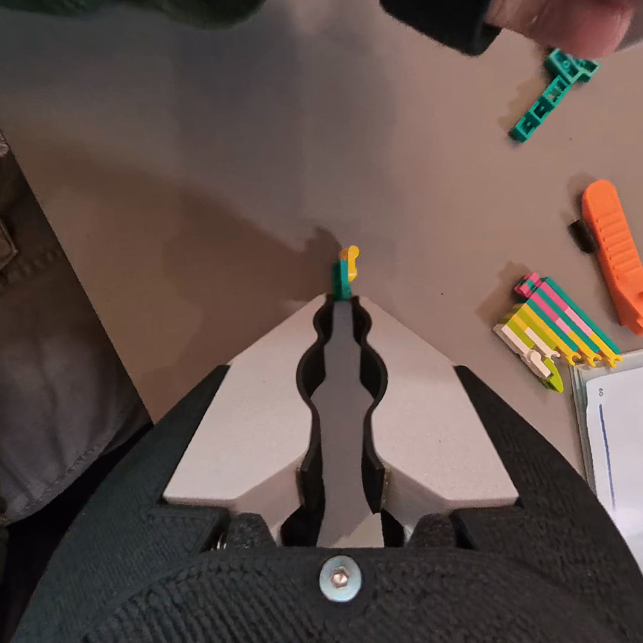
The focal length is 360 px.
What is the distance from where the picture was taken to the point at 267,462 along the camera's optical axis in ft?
0.23

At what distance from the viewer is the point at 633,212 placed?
16.1 cm

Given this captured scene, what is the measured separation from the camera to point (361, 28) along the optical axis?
0.16 m

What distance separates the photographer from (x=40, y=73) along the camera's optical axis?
0.15 metres

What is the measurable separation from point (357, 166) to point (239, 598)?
153 millimetres

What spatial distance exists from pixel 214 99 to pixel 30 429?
0.25 meters

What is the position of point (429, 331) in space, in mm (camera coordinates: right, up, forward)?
(49, -5, 158)

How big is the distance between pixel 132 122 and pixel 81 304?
134 millimetres

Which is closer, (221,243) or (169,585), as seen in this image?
(169,585)

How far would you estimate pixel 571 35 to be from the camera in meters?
0.07

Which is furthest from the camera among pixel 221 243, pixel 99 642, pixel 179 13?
pixel 221 243

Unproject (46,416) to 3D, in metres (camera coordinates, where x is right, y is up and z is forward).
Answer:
(-0.190, -0.067, 0.262)

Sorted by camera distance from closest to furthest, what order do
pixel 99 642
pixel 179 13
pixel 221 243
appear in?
pixel 99 642 → pixel 179 13 → pixel 221 243

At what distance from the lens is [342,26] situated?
0.16 metres

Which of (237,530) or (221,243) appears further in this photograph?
(221,243)

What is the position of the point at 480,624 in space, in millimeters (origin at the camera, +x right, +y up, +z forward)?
(20, -39, 43)

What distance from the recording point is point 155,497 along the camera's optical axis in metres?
0.07

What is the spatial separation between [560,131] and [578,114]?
12mm

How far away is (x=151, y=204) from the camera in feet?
0.50

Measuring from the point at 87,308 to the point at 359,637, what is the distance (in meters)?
0.25

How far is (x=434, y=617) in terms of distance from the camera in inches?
1.75

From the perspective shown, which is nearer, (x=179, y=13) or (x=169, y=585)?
(x=169, y=585)

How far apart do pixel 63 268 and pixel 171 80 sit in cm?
13.8
